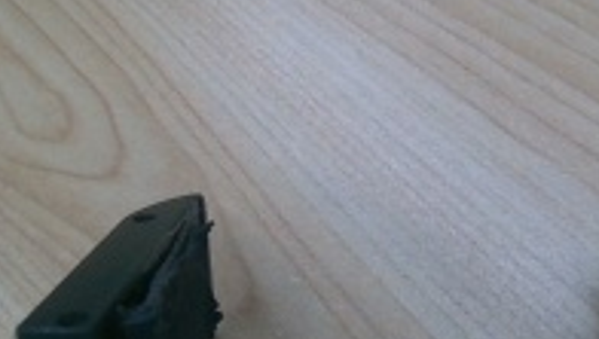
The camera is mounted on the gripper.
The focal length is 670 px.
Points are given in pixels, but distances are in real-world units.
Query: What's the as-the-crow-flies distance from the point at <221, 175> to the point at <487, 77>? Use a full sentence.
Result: The distance of the point at <221, 175> from the point at <487, 77> is about 54 mm.
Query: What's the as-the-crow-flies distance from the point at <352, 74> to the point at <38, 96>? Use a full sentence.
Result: The distance of the point at <352, 74> from the point at <38, 96> is about 61 mm.
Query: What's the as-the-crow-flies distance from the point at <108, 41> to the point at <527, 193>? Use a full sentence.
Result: The distance of the point at <108, 41> from the point at <527, 193> is about 89 mm.
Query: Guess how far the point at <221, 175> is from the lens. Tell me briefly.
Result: The point at <221, 175> sits 121 mm from the camera.
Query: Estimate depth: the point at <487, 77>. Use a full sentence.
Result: In this image, the depth of the point at <487, 77> is roughly 127 mm.
